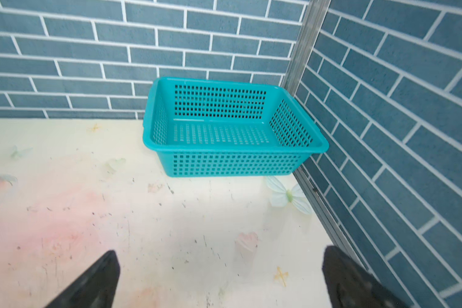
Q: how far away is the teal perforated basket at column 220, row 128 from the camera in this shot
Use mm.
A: 572 mm.
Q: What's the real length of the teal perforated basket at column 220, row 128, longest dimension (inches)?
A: 13.9 in end to end.
